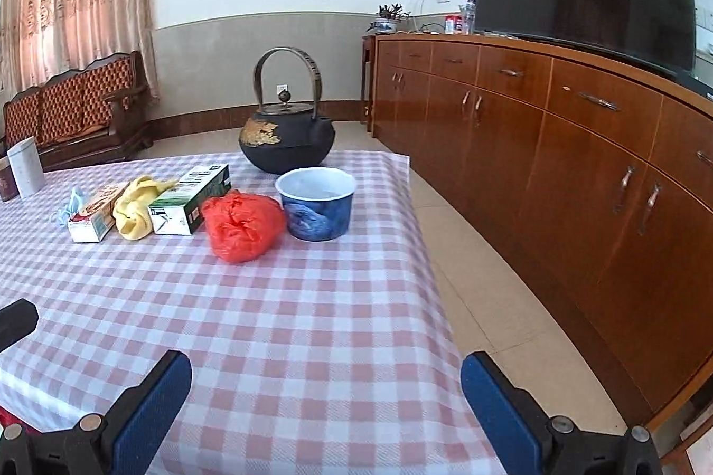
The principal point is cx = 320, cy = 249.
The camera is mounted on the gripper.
Camera-frame coordinates of the blue paper cup (x right, y down, z forward), in inches?
(0.1, -1.6, 12.1)
